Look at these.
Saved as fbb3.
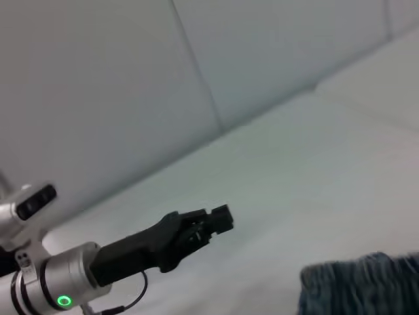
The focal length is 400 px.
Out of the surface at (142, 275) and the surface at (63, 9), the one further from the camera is the surface at (63, 9).
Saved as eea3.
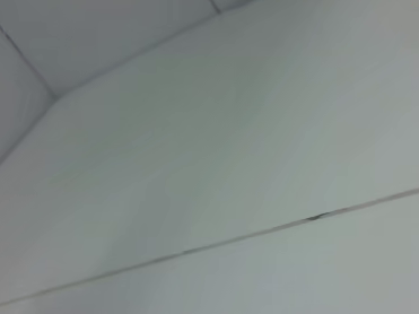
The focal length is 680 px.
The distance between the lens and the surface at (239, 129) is 0.648 m.
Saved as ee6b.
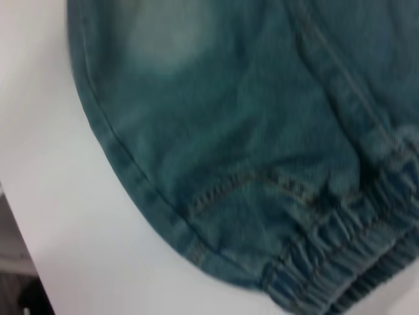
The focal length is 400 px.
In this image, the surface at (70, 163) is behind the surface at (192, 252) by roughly 0.087 m.
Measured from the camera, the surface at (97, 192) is 0.351 m away.
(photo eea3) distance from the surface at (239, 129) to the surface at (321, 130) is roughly 0.119 m
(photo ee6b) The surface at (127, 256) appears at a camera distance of 0.316 m.
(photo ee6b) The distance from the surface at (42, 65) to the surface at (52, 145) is 0.115 m.
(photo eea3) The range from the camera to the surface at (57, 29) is 1.118 m.
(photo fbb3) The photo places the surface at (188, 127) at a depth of 0.793 m.
